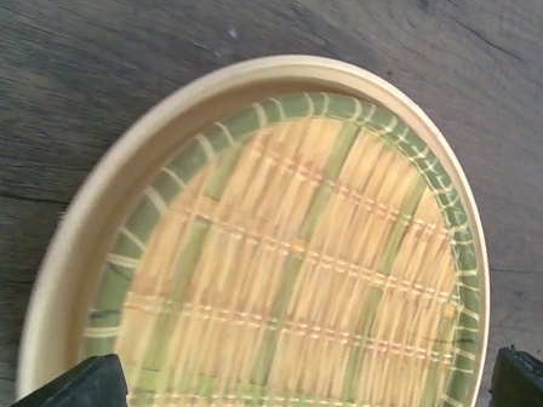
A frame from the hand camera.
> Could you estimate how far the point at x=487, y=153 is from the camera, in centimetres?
27 cm
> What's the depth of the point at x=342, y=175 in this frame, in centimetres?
18 cm
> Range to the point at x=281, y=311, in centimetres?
18 cm
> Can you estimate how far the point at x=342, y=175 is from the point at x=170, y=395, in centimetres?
10 cm
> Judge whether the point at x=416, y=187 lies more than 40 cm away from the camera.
No
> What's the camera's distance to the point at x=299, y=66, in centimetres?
16 cm
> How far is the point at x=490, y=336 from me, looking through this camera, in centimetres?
28 cm
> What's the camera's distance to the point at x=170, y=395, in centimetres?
14 cm
